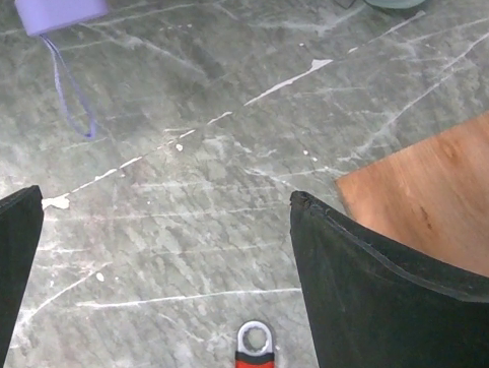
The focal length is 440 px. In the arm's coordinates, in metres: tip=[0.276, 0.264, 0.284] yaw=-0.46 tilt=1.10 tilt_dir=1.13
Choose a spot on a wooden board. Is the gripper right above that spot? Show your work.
Wooden board: pixel (484, 196)
Where the gripper would land: (190, 228)
Gap right in the picture ≈ 0.268 m
Gap up in the picture ≈ 0.026 m
Picture right, in the arm's axes = (cos(yaw), sin(yaw)) = (cos(-0.46), sin(-0.46)) = (0.896, -0.444)
Picture up, in the arm's axes = (-sin(yaw), cos(yaw)) = (0.444, 0.896)
Move = gap right × picture right + gap up × picture up = 0.268 × (0.896, -0.444) + 0.026 × (0.444, 0.896) = (0.252, -0.096) m
Target = tip + move = (0.276, 0.264) + (0.252, -0.096) = (0.528, 0.168) m
Distance to move = √(0.252² + (-0.096)²) = 0.270 m
Lined up (within 0.02 m)? 0.270 ≥ 0.02, so no
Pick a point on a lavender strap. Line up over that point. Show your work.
Lavender strap: pixel (69, 115)
Where the gripper would land: (190, 228)
Gap right in the picture ≈ -0.122 m
Gap up in the picture ≈ 0.113 m
Picture right, in the arm's axes = (cos(yaw), sin(yaw)) = (cos(-0.46), sin(-0.46)) = (0.896, -0.444)
Picture up, in the arm's axes = (-sin(yaw), cos(yaw)) = (0.444, 0.896)
Move = gap right × picture right + gap up × picture up = -0.122 × (0.896, -0.444) + 0.113 × (0.444, 0.896) = (-0.059, 0.155) m
Target = tip + move = (0.276, 0.264) + (-0.059, 0.155) = (0.217, 0.419) m
Distance to move = √((-0.059)² + 0.155²) = 0.166 m
Lined up to begin with (within 0.02 m)? 0.166 ≥ 0.02, so no
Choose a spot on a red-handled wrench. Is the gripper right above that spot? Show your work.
Red-handled wrench: pixel (254, 361)
Where the gripper would land: (190, 228)
Gap right in the picture ≈ 0.054 m
Gap up in the picture ≈ -0.114 m
Picture right, in the arm's axes = (cos(yaw), sin(yaw)) = (cos(-0.46), sin(-0.46)) = (0.896, -0.444)
Picture up, in the arm's axes = (-sin(yaw), cos(yaw)) = (0.444, 0.896)
Move = gap right × picture right + gap up × picture up = 0.054 × (0.896, -0.444) + (-0.114) × (0.444, 0.896) = (-0.002, -0.126) m
Target = tip + move = (0.276, 0.264) + (-0.002, -0.126) = (0.274, 0.138) m
Distance to move = √((-0.002)² + (-0.126)²) = 0.126 m
Lined up (within 0.02 m)? 0.126 ≥ 0.02, so no
